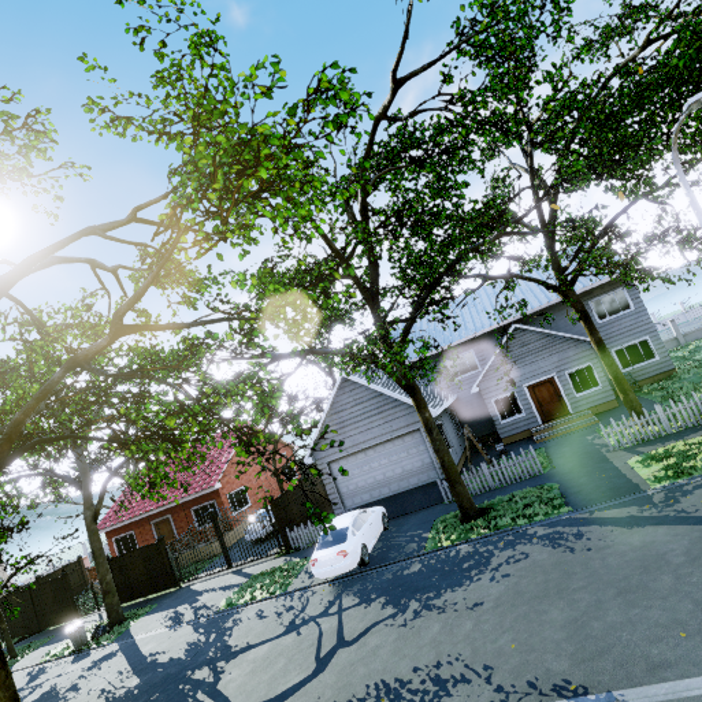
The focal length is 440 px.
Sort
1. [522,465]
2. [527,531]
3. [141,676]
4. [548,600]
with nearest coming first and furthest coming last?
[548,600] → [527,531] → [141,676] → [522,465]

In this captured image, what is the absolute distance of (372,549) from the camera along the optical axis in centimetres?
1596

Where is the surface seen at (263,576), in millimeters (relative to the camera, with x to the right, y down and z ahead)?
(-3489, 9163, 18021)

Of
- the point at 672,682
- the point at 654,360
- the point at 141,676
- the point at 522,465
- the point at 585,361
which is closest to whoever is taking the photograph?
the point at 672,682

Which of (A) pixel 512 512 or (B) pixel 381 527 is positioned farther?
(B) pixel 381 527

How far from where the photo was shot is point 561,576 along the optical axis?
928cm

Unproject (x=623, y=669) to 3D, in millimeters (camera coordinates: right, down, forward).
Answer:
(4006, 4675, 6287)

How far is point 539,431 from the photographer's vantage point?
21.8m

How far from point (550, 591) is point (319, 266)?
41.8ft

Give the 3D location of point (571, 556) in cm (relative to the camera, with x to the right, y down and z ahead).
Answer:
(511, 475, 994)

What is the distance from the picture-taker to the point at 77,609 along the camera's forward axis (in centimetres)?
2449

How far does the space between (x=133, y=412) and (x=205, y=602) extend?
11725mm

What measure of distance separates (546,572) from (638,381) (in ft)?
60.6

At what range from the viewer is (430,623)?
9663 mm

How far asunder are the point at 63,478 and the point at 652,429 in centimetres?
2587

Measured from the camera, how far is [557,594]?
8721 mm

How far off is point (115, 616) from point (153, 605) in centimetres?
154

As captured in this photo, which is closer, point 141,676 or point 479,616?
point 479,616

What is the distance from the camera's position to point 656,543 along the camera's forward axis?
354 inches

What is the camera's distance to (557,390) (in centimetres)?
2241

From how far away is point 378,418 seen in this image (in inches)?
808

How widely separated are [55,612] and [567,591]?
2780 cm

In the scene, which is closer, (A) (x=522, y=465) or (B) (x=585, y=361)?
(A) (x=522, y=465)
